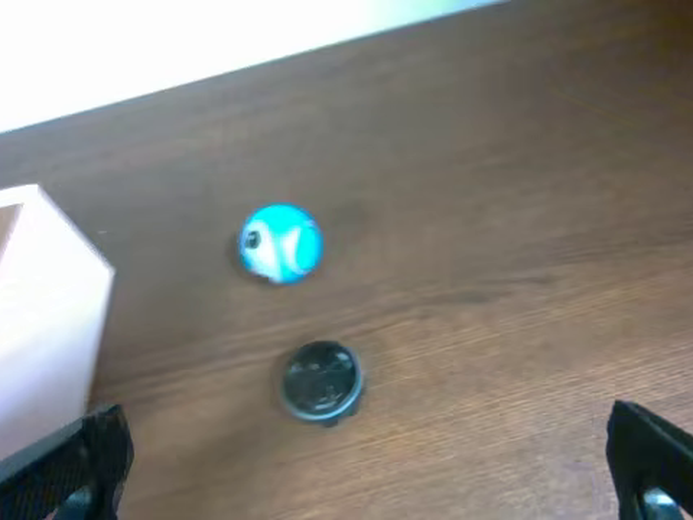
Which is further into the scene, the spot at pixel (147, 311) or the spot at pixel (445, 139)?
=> The spot at pixel (445, 139).
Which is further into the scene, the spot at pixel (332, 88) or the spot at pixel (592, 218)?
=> The spot at pixel (332, 88).
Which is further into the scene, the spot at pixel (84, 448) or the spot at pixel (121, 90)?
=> The spot at pixel (121, 90).
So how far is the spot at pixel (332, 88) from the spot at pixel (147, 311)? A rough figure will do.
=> 32 cm.
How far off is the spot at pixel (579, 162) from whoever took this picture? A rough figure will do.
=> 41 cm.
